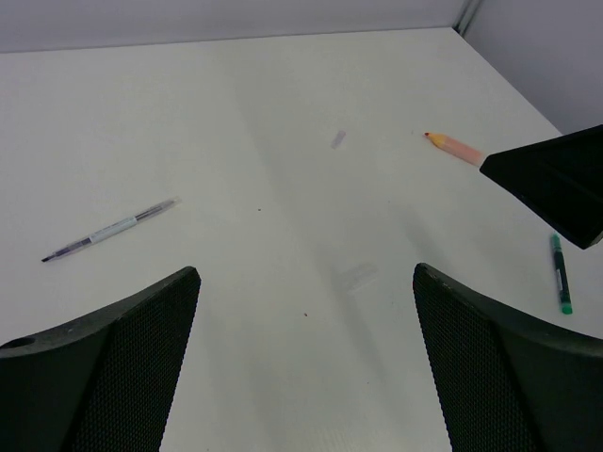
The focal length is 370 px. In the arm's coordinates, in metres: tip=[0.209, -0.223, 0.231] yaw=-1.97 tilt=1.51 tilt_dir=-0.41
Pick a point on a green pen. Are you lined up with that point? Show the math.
Green pen: pixel (561, 273)
Where the gripper would land if lowered vertically: (259, 394)
Gap right in the image ≈ 0.362 m
Gap up in the image ≈ 0.147 m
Image right, in the arm's axes = (cos(yaw), sin(yaw)) = (cos(-1.97), sin(-1.97)) = (-0.389, -0.921)
Image up, in the arm's axes = (-sin(yaw), cos(yaw)) = (0.921, -0.389)
Move = gap right * image right + gap up * image up = 0.362 * (-0.389, -0.921) + 0.147 * (0.921, -0.389) = (-0.005, -0.391) m
New position = tip + move = (0.209, -0.223) + (-0.005, -0.391) = (0.204, -0.614) m
Length of the move = sqrt((-0.005)^2 + (-0.391)^2) = 0.391 m
Lined up (within 0.02 m)? 0.391 >= 0.02, so no
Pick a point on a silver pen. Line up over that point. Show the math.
Silver pen: pixel (108, 229)
Where the gripper would land if lowered vertically: (259, 394)
Gap right in the image ≈ -0.169 m
Gap up in the image ≈ 0.152 m
Image right, in the arm's axes = (cos(yaw), sin(yaw)) = (cos(-1.97), sin(-1.97)) = (-0.389, -0.921)
Image up, in the arm's axes = (-sin(yaw), cos(yaw)) = (0.921, -0.389)
Move = gap right * image right + gap up * image up = -0.169 * (-0.389, -0.921) + 0.152 * (0.921, -0.389) = (0.206, 0.097) m
New position = tip + move = (0.209, -0.223) + (0.206, 0.097) = (0.415, -0.126) m
Length of the move = sqrt(0.206^2 + 0.097^2) = 0.228 m
Already lined up (within 0.02 m)? 0.228 >= 0.02, so no
